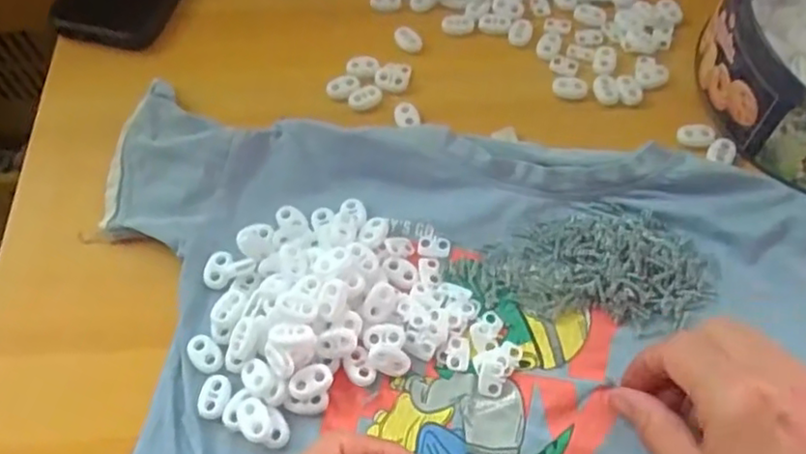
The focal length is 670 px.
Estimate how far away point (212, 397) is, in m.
0.34
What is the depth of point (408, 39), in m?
0.46
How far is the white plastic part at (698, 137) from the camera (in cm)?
42.0
